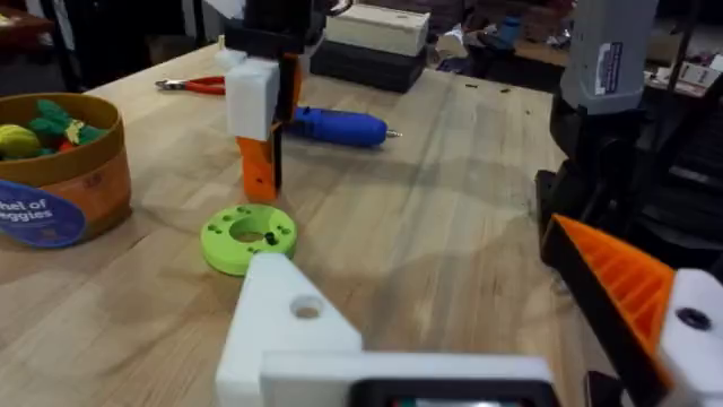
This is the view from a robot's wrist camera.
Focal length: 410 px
**Question:** What's the camera's distance to the bucket at (57, 170)? Reply in plain English.
**Answer:** The bucket at (57, 170) sits about 32.9 centimeters away.

**Question:** What's the z-distance of the bare white holder at (288, 322) from the camera? Reply in plain English.
**Answer:** I'd say 12.6 centimeters.

**Question:** How far does the surface at (479, 39) lie from the point of view of this shot? Reply in plain English.
**Answer:** 167.5 centimeters from the camera.

**Question:** Check if the surface at (364, 40) is closer to camera than the surface at (260, 74). (Y/N)
**Answer:** N

**Question:** Tell me the distance from the camera to the surface at (642, 322). Reply in plain English.
**Answer:** Depth: 16.6 centimeters.

**Question:** Give me the depth of the surface at (149, 370). Reply in plain English.
**Answer:** The surface at (149, 370) sits about 29.1 centimeters away.

**Question:** camera to the surface at (46, 232) distance pls
Reply in plain English.
**Answer:** About 35.5 centimeters.

**Question:** Less than 50 centimeters from the camera: is that where the surface at (510, 347) is? (Y/N)
**Answer:** Y

